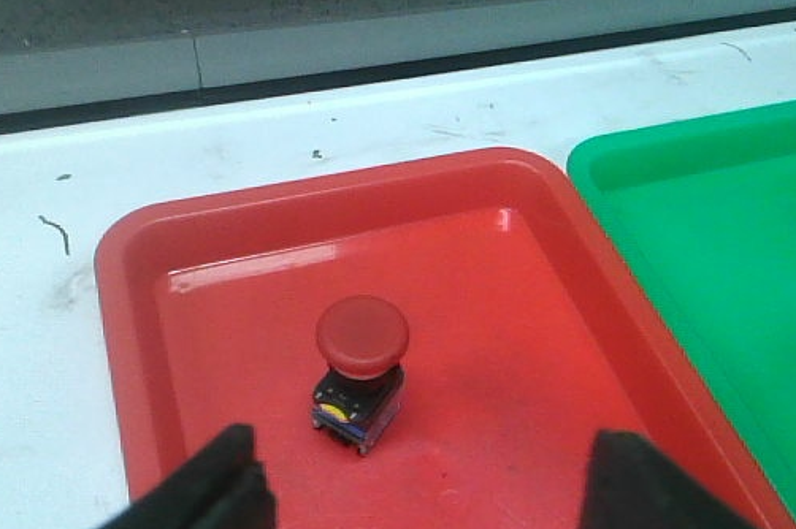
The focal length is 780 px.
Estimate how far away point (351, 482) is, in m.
0.354
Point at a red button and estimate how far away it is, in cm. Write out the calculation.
Pixel: (362, 331)
Endpoints: (327, 359), (400, 310)
Span in the image = sqrt((400 - 327)^2 + (359 - 310)^2) = 88 px
Real span: about 3.7 cm
Distance = focal length * real span / span in the image = 780 * 3.7 / 88 = 32.8 cm
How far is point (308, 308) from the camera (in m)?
0.413
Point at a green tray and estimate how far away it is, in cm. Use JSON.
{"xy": [749, 219], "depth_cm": 49.3}
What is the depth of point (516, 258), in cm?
44.9
